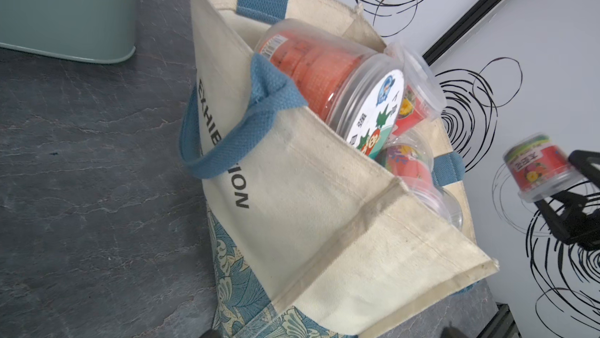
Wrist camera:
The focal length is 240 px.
How far does the seed jar sit from the gripper fingertips? Report lengths in centimetres.
35.0 cm
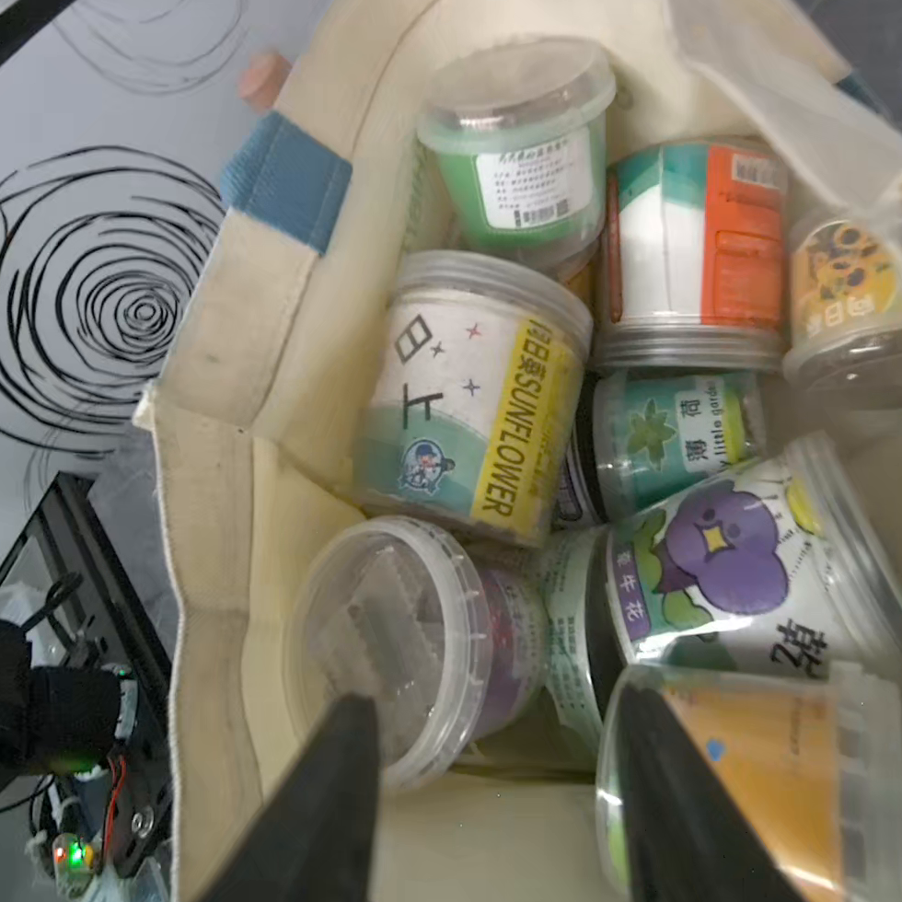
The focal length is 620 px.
How far does the cream canvas bag at x=243, y=487 sit from the gripper fingertips? Report lengths in centimetres.
11.8 cm
